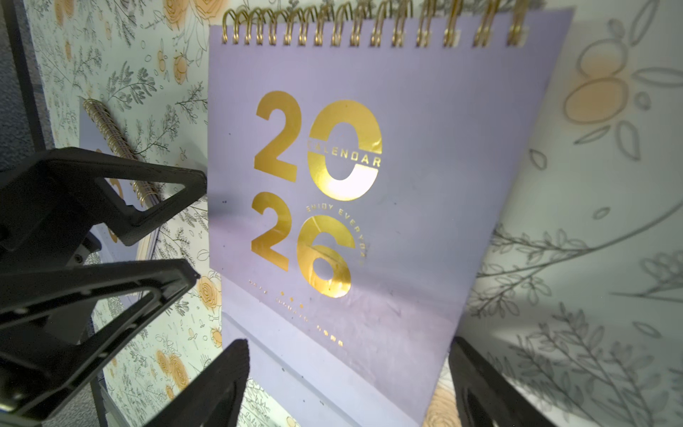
* **the lilac cover near (x=454, y=103) left-right relation to gripper:** right
* **sensor-to-lilac cover near (x=454, y=103) distance:** 8 centimeters
